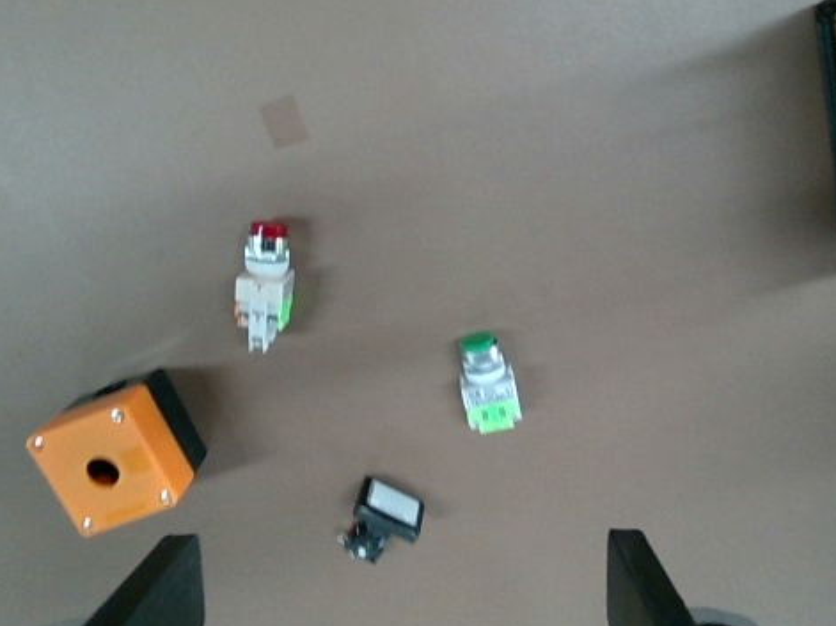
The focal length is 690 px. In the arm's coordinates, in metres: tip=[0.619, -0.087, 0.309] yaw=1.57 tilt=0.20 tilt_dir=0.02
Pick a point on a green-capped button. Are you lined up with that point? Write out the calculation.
Green-capped button: pixel (487, 383)
Going straight down, the gripper lands at: (434, 246)
Gap right in the picture: about 0.034 m
Gap up in the picture: about -0.090 m
Picture right, in the arm's axes = (cos(yaw), sin(yaw)) = (cos(1.57), sin(1.57)) = (0.001, 1.000)
Picture up, in the arm's axes = (-sin(yaw), cos(yaw)) = (-1.000, 0.001)
Move = gap right * picture right + gap up * picture up = 0.034 * (0.001, 1.000) + (-0.090) * (-1.000, 0.001) = (0.090, 0.034) m
Goal = tip + move = (0.619, -0.087) + (0.090, 0.034) = (0.709, -0.053) m
Distance to move = sqrt(0.090^2 + 0.034^2) = 0.096 m
Lined up (within 0.02 m)? 0.096 >= 0.02, so no
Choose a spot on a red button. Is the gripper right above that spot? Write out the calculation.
Red button: pixel (263, 286)
Going straight down, the gripper lands at: (434, 246)
Gap right in the picture: about -0.109 m
Gap up in the picture: about -0.016 m
Picture right, in the arm's axes = (cos(yaw), sin(yaw)) = (cos(1.57), sin(1.57)) = (0.001, 1.000)
Picture up, in the arm's axes = (-sin(yaw), cos(yaw)) = (-1.000, 0.001)
Move = gap right * picture right + gap up * picture up = -0.109 * (0.001, 1.000) + (-0.016) * (-1.000, 0.001) = (0.016, -0.109) m
Goal = tip + move = (0.619, -0.087) + (0.016, -0.109) = (0.635, -0.196) m
Distance to move = sqrt(0.016^2 + (-0.109)^2) = 0.110 m
Lined up (within 0.02 m)? 0.110 >= 0.02, so no
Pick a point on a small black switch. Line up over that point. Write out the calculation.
Small black switch: pixel (382, 513)
Going straight down, the gripper lands at: (434, 246)
Gap right in the picture: about -0.041 m
Gap up in the picture: about -0.186 m
Picture right, in the arm's axes = (cos(yaw), sin(yaw)) = (cos(1.57), sin(1.57)) = (0.001, 1.000)
Picture up, in the arm's axes = (-sin(yaw), cos(yaw)) = (-1.000, 0.001)
Move = gap right * picture right + gap up * picture up = -0.041 * (0.001, 1.000) + (-0.186) * (-1.000, 0.001) = (0.186, -0.041) m
Goal = tip + move = (0.619, -0.087) + (0.186, -0.041) = (0.805, -0.128) m
Distance to move = sqrt(0.186^2 + (-0.041)^2) = 0.190 m
Lined up before the move (within 0.02 m)? 0.190 >= 0.02, so no
